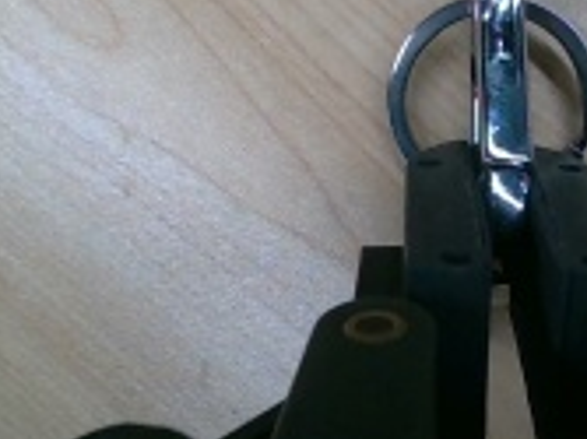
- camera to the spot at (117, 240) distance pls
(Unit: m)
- Approximately 0.122 m
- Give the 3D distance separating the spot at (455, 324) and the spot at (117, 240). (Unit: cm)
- Approximately 6.3 cm
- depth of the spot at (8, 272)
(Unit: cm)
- Approximately 12.6 cm
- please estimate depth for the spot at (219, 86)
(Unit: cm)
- Approximately 11.7 cm
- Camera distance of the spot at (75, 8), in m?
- Approximately 0.120 m
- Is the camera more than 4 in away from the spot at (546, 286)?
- No
